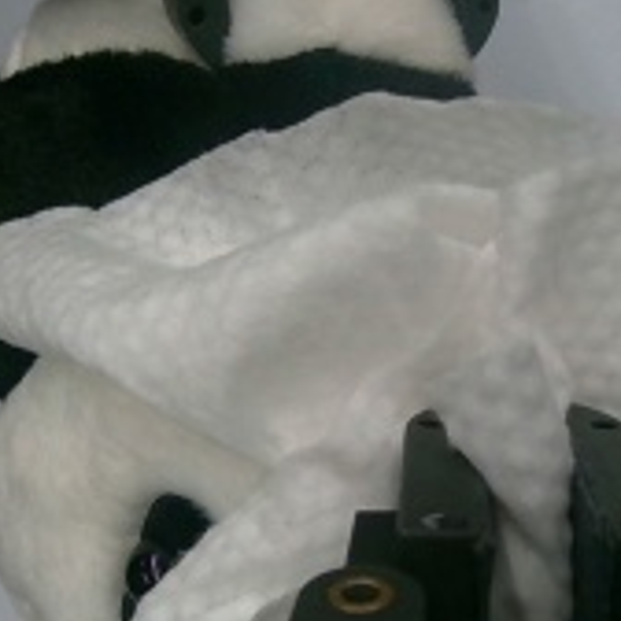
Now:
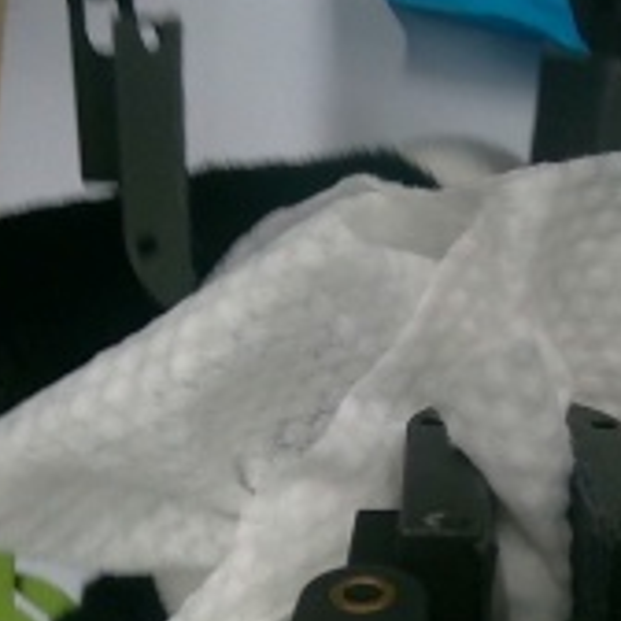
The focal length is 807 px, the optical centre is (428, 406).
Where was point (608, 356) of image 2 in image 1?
moved
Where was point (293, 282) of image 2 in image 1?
moved
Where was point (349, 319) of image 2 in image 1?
moved
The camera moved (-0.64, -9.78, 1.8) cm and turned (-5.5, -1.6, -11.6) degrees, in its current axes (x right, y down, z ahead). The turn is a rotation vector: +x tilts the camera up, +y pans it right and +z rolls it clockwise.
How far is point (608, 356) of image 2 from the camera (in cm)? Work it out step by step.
Same point in image 1: it moved, so can't triangulate
Estimated depth: about 11.0 cm
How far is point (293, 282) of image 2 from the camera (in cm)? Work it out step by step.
Same point in image 1: it moved, so can't triangulate
Estimated depth: about 9.5 cm
